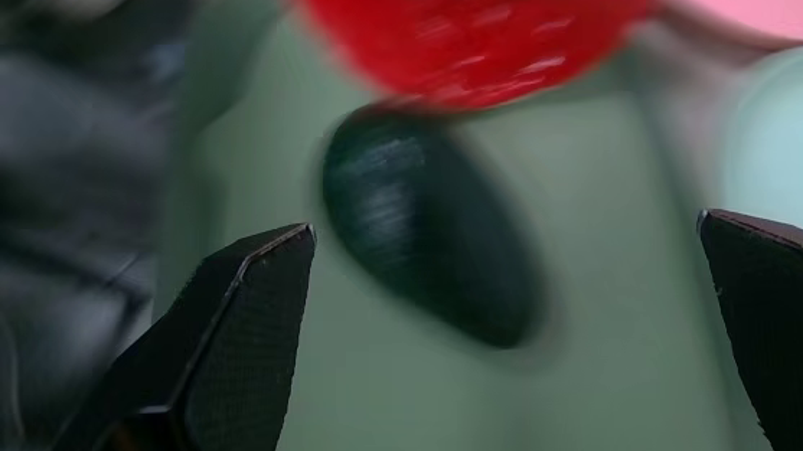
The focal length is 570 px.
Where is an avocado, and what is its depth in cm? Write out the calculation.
Location: (431, 228)
Edges: (353, 113), (500, 347)
Size in pixels = √((500 − 353)² + (347 − 113)²) = 276 px
Actual size ≈ 9.0 cm
Depth = focal length × actual size / size in pixels = 570 × 9.0 / 276 = 18.6 cm
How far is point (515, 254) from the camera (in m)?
0.183
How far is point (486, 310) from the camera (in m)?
0.178
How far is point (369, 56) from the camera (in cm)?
20.2
